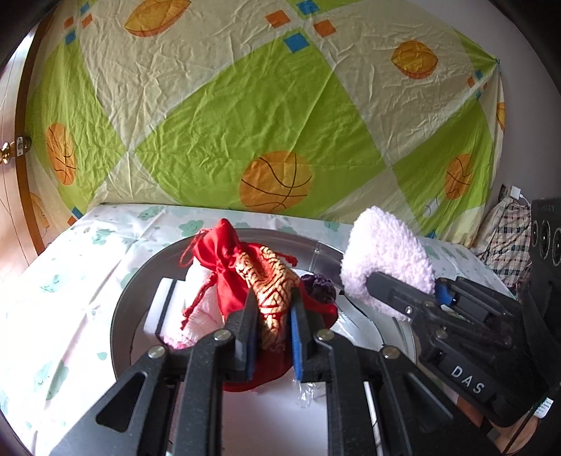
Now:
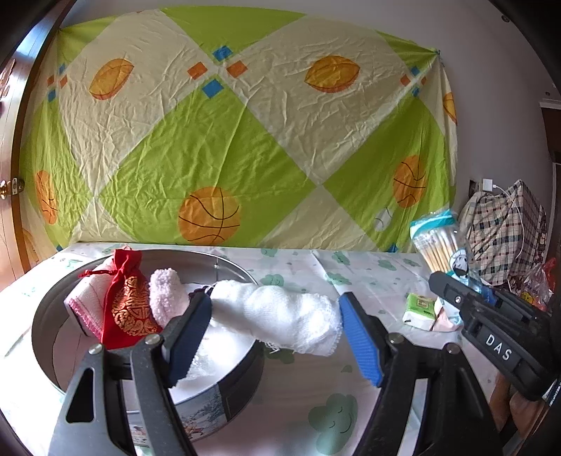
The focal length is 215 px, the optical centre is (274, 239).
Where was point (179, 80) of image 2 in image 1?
[254, 25]
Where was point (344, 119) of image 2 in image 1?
[420, 107]
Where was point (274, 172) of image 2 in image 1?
[352, 146]
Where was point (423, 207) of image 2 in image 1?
[464, 202]
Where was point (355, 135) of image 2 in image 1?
[426, 125]
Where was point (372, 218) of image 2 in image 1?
[423, 205]
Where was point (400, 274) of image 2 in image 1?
[445, 263]
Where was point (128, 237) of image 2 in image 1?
[170, 199]
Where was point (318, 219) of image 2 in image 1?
[379, 198]
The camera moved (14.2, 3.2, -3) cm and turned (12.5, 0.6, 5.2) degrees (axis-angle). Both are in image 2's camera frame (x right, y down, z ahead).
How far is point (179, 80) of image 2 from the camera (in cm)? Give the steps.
Same point in image 1: (254, 25)
Lens distortion: too large to triangulate
Estimated depth ≈ 34.5 cm
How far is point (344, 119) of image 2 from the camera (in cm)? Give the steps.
Same point in image 1: (420, 107)
Lens distortion: too large to triangulate
Estimated depth ≈ 43.1 cm
